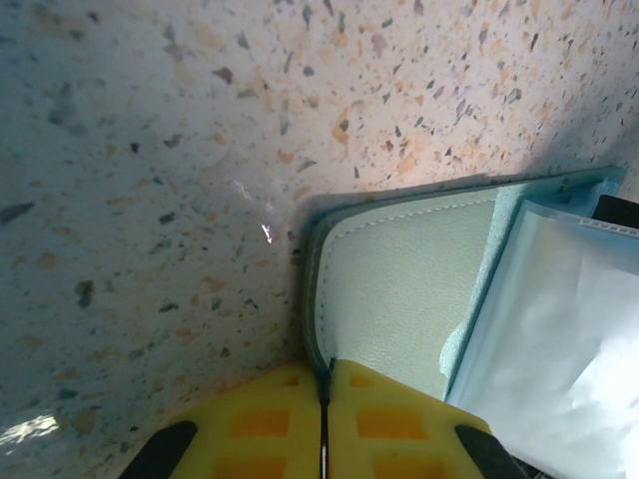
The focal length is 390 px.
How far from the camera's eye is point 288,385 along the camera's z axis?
76 millimetres

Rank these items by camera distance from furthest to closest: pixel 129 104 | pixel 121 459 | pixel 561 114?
1. pixel 561 114
2. pixel 121 459
3. pixel 129 104

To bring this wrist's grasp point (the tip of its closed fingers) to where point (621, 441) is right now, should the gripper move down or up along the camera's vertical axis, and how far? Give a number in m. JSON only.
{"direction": "down", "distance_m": 0.029}

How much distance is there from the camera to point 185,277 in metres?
0.062

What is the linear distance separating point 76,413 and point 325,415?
0.134ft

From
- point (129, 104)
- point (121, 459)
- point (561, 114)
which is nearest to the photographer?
point (129, 104)

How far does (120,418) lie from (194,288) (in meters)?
0.027

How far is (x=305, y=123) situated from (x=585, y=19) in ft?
0.284

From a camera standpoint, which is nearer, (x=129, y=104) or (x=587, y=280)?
(x=129, y=104)

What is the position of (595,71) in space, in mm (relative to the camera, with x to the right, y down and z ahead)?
(81, -49, 113)

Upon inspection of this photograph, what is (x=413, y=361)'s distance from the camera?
4.64 inches

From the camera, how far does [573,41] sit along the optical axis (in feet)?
0.325

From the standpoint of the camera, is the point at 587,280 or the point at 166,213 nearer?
the point at 166,213

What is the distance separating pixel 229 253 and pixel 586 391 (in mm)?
123

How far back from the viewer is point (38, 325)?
52 millimetres

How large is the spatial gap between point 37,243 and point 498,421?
0.151 meters

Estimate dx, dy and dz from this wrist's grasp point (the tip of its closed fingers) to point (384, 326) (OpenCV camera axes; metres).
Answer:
(0.015, -0.012, 0.006)

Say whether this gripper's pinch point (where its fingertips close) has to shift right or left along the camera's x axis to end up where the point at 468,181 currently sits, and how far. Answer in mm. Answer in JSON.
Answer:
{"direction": "right", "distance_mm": 37}

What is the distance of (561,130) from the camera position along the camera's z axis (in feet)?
0.384

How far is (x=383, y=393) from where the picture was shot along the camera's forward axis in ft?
0.238

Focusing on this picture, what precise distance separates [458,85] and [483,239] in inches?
1.95

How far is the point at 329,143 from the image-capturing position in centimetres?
6.7

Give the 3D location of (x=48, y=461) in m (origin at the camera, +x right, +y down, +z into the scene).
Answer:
(-0.044, 0.036, 0.062)

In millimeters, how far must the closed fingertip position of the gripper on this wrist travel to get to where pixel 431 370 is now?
52

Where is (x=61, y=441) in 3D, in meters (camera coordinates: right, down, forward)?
(-0.042, 0.033, 0.062)

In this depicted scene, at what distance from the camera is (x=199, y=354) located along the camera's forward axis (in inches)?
2.80
